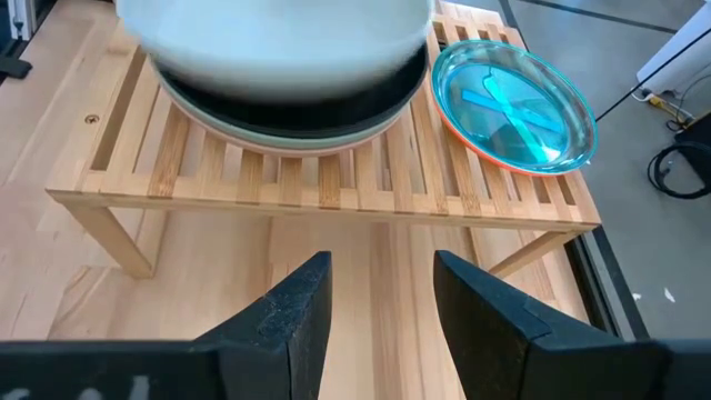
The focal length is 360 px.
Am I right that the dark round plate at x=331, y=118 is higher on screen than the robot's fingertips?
yes
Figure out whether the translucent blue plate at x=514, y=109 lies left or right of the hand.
right
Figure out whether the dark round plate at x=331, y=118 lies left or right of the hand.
left
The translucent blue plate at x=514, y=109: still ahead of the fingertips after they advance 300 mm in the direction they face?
no
